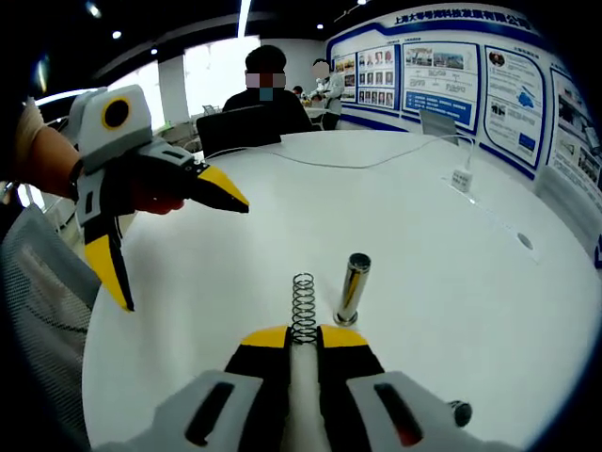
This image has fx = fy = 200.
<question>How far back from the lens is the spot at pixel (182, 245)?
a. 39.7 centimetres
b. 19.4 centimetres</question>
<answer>b</answer>
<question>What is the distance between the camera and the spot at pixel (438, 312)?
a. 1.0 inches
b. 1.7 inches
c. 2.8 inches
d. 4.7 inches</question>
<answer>d</answer>
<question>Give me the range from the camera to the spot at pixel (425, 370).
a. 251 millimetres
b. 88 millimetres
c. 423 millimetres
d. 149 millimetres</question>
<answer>b</answer>
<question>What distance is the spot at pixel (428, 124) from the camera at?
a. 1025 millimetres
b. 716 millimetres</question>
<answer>a</answer>
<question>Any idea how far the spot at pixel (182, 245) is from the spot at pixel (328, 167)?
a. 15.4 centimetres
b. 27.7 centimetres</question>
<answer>b</answer>
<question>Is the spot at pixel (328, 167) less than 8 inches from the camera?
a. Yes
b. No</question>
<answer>b</answer>
